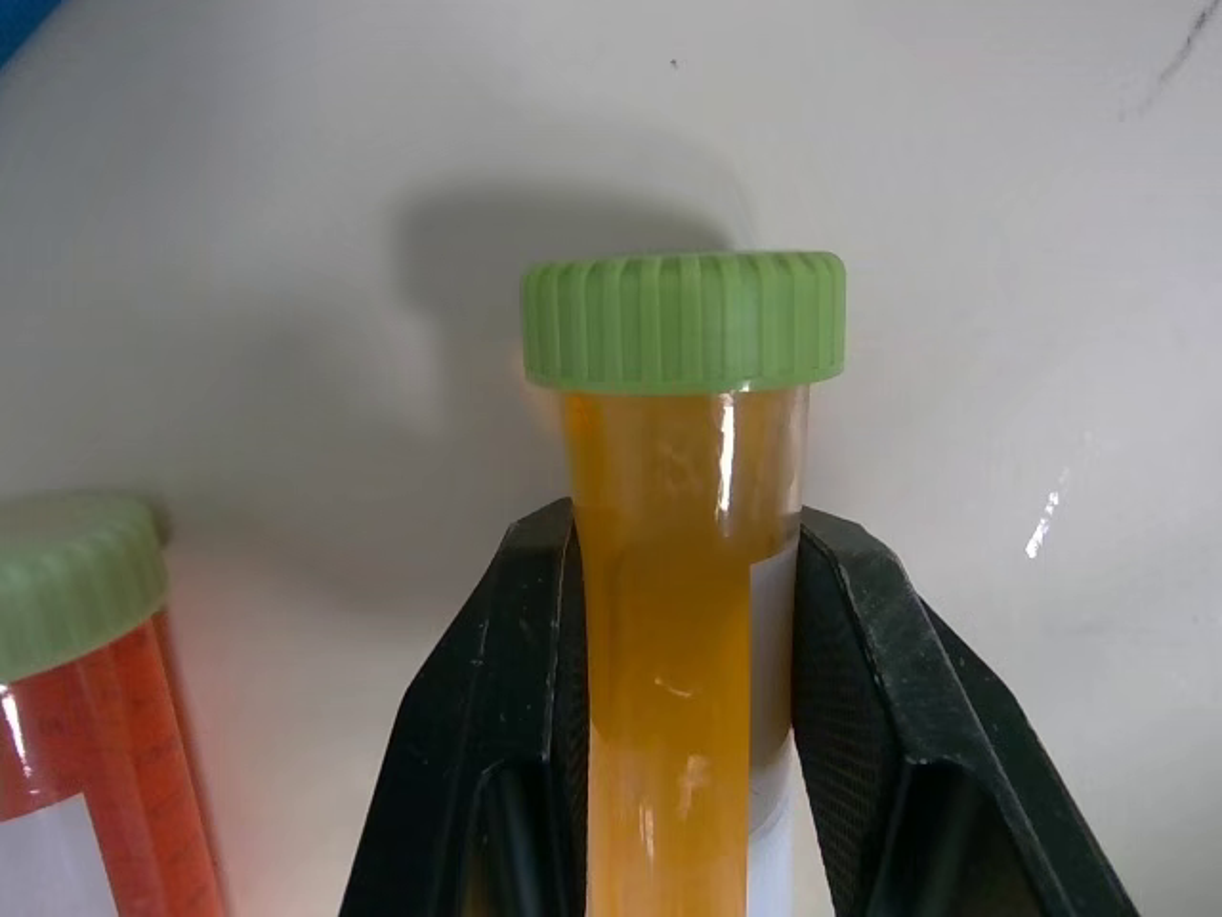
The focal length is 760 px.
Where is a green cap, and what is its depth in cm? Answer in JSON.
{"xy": [646, 323], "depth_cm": 7.1}
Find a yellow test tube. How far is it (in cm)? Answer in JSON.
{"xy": [680, 362], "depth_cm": 7.1}
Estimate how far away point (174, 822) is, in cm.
11.7
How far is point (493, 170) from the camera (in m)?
0.101
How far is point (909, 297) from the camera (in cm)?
10.3
